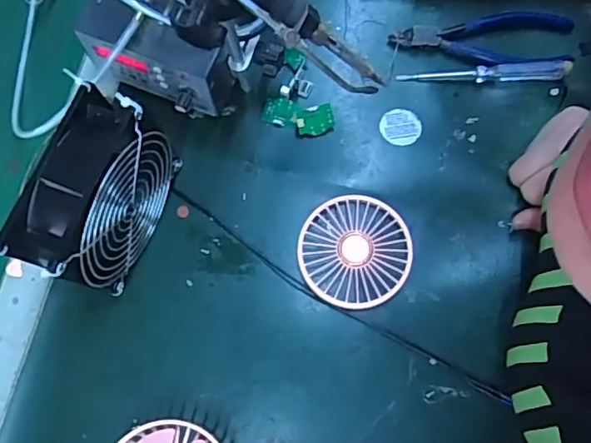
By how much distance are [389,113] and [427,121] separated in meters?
0.032

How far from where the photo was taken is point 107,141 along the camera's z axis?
34.3cm

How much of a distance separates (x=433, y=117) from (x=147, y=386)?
315 mm

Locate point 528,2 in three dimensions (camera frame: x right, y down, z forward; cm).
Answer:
(20.3, -19.1, 47.2)

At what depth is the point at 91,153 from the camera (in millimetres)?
344

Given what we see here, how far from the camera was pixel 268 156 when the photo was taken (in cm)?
45.5

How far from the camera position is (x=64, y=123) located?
33.9 cm

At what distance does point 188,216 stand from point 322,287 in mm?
124

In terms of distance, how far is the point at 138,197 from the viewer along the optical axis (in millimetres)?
384

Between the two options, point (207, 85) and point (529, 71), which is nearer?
point (207, 85)

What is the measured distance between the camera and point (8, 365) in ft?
1.342

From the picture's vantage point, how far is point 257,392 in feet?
1.331

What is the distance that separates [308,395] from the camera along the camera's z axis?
0.405 m

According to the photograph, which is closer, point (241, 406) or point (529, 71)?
point (241, 406)

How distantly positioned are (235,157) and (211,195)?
0.123 ft

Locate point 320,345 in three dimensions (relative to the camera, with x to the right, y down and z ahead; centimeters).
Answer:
(1.9, 9.5, 41.3)

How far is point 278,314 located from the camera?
41.8 centimetres

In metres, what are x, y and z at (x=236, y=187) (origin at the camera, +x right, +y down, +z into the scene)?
(-0.048, -0.028, 0.446)

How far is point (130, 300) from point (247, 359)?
0.336 ft

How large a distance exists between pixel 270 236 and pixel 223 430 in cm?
15.0

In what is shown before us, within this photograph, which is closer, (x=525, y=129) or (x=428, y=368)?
(x=428, y=368)
